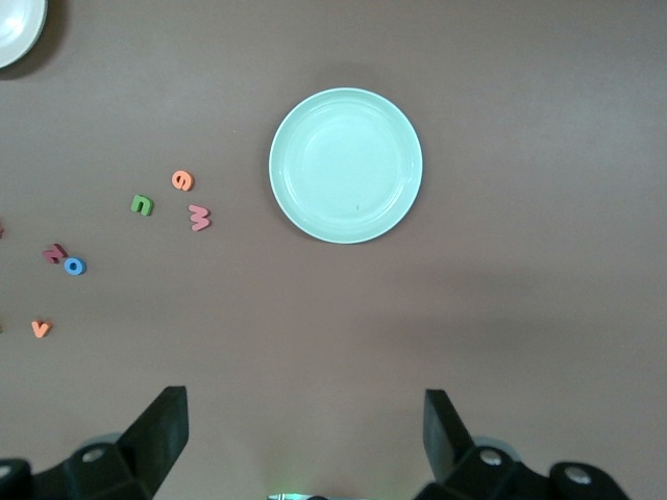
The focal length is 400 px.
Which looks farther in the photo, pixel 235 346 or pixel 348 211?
pixel 235 346

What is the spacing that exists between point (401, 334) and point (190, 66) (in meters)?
0.47

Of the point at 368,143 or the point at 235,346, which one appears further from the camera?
the point at 235,346

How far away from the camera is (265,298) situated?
1.920 ft

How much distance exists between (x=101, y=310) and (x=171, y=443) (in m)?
0.54

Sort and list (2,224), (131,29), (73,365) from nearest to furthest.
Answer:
1. (131,29)
2. (2,224)
3. (73,365)

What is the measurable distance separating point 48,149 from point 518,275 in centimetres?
67.5

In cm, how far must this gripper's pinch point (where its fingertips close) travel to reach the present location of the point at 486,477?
8.2

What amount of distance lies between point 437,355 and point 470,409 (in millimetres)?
107

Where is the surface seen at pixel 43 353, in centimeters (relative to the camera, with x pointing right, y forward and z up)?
(-44.2, 60.3, -15.4)

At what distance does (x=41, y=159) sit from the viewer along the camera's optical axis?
543 mm

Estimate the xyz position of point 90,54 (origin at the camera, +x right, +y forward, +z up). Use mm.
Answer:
(-317, 515, 254)

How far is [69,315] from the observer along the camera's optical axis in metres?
0.59

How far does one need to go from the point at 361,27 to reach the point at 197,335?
48.3cm

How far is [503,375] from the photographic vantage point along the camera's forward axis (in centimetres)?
61.0

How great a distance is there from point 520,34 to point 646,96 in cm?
18.9

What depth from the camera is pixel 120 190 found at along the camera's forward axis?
552 mm

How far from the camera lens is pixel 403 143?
526 mm

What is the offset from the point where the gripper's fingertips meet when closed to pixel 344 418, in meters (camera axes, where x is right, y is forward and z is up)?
(0.024, 0.461, -0.199)

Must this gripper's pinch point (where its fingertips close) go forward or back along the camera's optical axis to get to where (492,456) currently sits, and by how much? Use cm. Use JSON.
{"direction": "back", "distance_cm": 6.1}

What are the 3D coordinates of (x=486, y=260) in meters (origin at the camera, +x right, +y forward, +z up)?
(0.214, 0.574, -0.013)

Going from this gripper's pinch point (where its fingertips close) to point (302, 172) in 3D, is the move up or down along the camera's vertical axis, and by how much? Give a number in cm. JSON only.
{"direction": "up", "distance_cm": 16.6}

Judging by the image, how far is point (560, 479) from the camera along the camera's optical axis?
9.5 centimetres

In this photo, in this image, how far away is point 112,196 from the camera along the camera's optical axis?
554 millimetres

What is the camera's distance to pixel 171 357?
1.985 ft

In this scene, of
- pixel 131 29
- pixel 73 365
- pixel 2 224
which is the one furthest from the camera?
pixel 73 365

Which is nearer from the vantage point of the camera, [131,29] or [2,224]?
[131,29]
